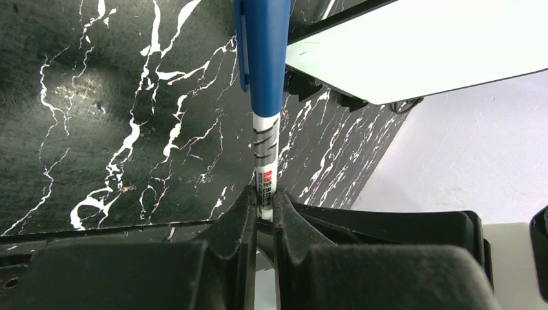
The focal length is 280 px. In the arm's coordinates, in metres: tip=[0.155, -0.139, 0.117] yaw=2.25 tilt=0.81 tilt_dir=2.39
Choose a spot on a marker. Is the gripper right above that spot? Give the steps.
Marker: pixel (261, 14)
Where the gripper would land: (264, 190)
Gap right in the image ~ -0.018 m
Gap up in the image ~ 0.097 m
Image right, in the arm's axes = (cos(yaw), sin(yaw)) = (cos(2.25), sin(2.25)) = (-0.628, 0.778)
Image up, in the arm's axes = (-sin(yaw), cos(yaw)) = (-0.778, -0.628)
Move = gap right * image right + gap up * image up = -0.018 * (-0.628, 0.778) + 0.097 * (-0.778, -0.628) = (-0.064, -0.075) m
Target = tip + move = (0.155, -0.139) + (-0.064, -0.075) = (0.091, -0.214) m
Distance to move = sqrt((-0.064)**2 + (-0.075)**2) = 0.099 m
Lined up (within 0.02 m)? 0.099 >= 0.02, so no
